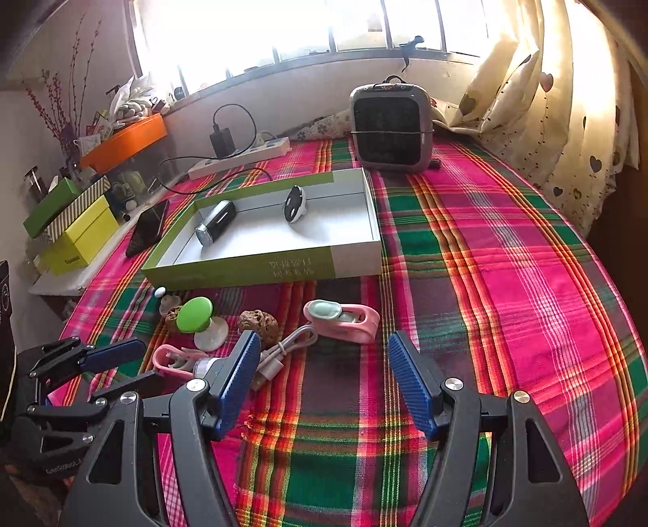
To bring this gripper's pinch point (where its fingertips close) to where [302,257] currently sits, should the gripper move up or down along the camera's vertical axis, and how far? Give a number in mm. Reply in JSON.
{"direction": "up", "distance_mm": 48}

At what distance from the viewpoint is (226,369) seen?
0.279ft

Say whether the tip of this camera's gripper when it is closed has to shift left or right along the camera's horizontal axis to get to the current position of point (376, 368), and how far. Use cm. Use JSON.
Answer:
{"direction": "right", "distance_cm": 3.4}

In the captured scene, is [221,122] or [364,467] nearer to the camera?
[364,467]

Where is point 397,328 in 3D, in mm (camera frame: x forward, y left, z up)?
(165, -53, -39)

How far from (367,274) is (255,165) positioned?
404 mm

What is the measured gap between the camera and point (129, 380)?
106 millimetres

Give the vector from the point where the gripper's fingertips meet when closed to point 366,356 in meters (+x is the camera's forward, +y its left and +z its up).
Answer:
(0.025, -0.028, -0.019)

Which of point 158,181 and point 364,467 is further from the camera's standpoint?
point 158,181

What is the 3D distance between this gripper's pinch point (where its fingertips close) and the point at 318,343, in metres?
0.04

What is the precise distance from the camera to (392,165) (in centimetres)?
32.4

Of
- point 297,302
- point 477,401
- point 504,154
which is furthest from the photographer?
point 504,154

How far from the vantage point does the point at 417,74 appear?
42.3 cm

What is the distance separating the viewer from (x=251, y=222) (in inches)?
11.79

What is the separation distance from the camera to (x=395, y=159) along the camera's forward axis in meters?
0.32

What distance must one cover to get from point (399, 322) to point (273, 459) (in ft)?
0.41

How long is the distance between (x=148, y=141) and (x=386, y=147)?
587 mm

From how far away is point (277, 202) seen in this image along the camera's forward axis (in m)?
0.32

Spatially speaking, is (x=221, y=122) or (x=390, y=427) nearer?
(x=390, y=427)

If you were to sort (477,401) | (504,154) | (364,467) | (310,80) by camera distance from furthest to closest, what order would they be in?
(504,154)
(310,80)
(364,467)
(477,401)

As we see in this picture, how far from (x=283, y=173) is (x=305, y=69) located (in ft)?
1.04

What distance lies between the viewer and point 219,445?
0.12 metres

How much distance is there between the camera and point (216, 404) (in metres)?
0.07

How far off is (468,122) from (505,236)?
0.37m

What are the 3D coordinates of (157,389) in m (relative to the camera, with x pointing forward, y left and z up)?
(0.120, 0.104, -0.075)

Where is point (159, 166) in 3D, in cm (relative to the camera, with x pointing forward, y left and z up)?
(56.2, 47.0, 30.6)

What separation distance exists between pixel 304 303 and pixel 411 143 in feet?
0.84
